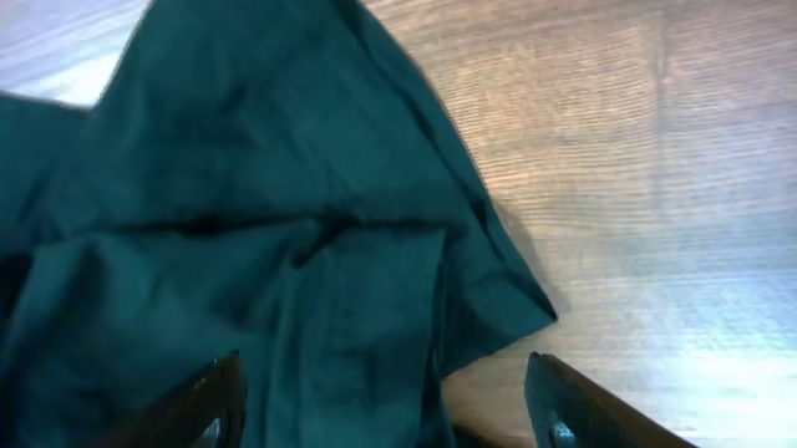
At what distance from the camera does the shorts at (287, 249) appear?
8.9in.
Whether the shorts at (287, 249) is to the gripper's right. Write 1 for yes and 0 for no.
0
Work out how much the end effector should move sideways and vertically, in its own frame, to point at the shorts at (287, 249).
Left 2.4in; down 1.4in.
